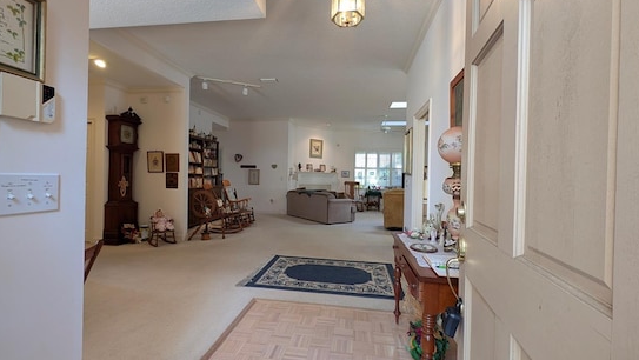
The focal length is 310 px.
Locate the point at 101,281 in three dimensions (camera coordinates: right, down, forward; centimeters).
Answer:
(-224, 105, 313)

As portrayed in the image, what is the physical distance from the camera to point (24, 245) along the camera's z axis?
3.05 feet

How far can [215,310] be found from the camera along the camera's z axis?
258 centimetres

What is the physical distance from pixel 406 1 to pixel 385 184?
8.63 m

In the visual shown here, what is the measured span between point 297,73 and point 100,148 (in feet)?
10.6

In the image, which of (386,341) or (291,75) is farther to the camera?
(291,75)

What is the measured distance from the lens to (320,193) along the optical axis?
7638 millimetres

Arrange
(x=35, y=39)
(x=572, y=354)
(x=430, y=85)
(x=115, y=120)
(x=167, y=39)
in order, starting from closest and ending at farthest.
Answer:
(x=572, y=354) < (x=35, y=39) < (x=430, y=85) < (x=167, y=39) < (x=115, y=120)

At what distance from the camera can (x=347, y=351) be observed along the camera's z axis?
80.3 inches

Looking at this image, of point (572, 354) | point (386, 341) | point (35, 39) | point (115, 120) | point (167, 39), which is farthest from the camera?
point (115, 120)

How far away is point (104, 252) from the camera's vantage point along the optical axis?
4.23 m

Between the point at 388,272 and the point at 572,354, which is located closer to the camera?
the point at 572,354

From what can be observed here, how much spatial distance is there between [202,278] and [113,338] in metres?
1.24

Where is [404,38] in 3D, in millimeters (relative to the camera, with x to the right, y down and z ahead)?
(962, -1613, 3460)

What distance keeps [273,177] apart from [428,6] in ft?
22.8

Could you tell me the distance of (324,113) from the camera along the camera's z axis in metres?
7.92

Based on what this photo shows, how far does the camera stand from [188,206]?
18.8 ft

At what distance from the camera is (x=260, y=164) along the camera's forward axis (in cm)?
920

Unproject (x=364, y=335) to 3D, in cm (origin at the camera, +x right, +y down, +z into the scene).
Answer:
(32, 113, 224)

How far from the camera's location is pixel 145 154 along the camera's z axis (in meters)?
5.09

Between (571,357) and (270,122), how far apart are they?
9021mm

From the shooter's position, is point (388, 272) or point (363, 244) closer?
point (388, 272)

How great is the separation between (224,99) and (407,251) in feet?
19.1
